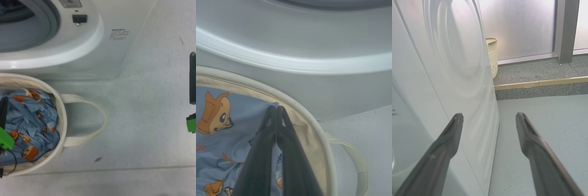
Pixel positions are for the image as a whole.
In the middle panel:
In terms of distance from the camera, does the point at (349, 39) exceed the point at (288, 7)? True or false?
true
I want to know how far the point at (322, 21) is from the camera.
approximately 13.1 cm
Compute the depth of the point at (327, 10) in camera coordinates.
approximately 12.1 cm
How far does the point at (329, 27) lie from the point of view of this shot?
approximately 13.8 cm
So how far away from us is the point at (309, 7) in this picture?
approximately 11.9 cm
What's the 3D distance the point at (349, 39) to the point at (309, 7)?
approximately 6.1 cm
